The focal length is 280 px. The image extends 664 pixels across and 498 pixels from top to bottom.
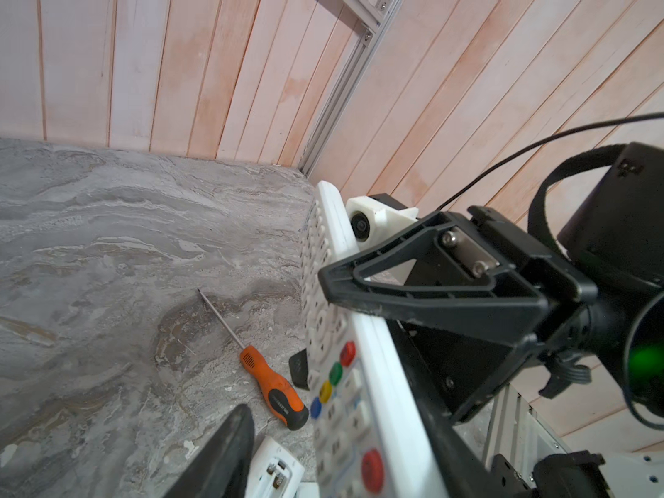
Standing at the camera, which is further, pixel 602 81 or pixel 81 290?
pixel 602 81

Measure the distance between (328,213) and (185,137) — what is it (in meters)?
0.55

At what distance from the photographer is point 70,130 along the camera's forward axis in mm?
440

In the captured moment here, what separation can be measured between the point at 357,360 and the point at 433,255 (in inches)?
2.59

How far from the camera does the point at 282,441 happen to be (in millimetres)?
295

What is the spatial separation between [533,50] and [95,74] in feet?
2.45

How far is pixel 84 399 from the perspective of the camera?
23.3cm

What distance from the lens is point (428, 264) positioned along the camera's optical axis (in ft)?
0.43

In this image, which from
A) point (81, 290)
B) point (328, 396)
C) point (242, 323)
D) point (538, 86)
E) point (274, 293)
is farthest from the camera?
point (538, 86)

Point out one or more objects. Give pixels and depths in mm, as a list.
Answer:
- orange screwdriver (272, 388): 302 mm

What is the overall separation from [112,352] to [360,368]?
294 millimetres

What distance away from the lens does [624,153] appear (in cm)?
13.3

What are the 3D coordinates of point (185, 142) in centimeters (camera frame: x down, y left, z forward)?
(-20.2, 30.0, 57.7)

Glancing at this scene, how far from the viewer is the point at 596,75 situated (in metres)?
0.49

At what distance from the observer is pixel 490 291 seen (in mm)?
102

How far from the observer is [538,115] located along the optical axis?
0.55m

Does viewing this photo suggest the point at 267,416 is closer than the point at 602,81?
Yes

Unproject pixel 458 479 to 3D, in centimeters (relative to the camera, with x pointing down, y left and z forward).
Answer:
(4.9, -2.9, 6.1)
